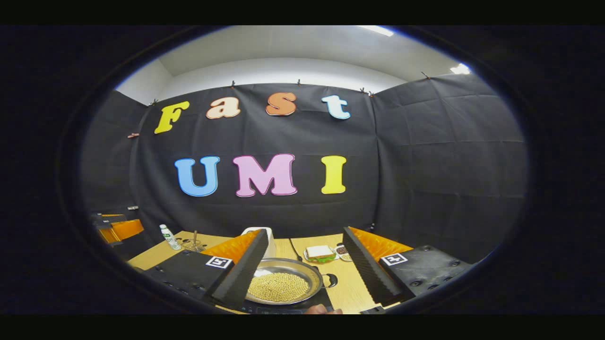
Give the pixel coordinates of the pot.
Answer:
(283, 283)

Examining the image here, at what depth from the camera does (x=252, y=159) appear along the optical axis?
0.753 meters

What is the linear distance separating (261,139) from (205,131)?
0.411 m

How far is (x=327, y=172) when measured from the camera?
2.686ft

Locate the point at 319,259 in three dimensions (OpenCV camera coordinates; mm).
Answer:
(70, 365, 505)

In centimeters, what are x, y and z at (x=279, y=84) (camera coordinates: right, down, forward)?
(-15.9, -73.2, 71.8)

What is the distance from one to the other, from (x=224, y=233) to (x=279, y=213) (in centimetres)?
42.8

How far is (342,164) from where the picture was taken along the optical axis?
2.710 ft

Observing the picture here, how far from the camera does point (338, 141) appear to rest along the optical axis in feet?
2.657

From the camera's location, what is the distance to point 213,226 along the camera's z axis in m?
0.768

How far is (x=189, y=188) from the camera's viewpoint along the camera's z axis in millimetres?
720

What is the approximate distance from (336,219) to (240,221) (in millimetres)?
600

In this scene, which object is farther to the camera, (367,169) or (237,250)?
(367,169)

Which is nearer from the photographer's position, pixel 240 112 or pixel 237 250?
pixel 237 250

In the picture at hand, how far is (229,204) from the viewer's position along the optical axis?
0.767 meters

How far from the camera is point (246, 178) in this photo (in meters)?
0.761

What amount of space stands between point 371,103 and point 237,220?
4.240 ft
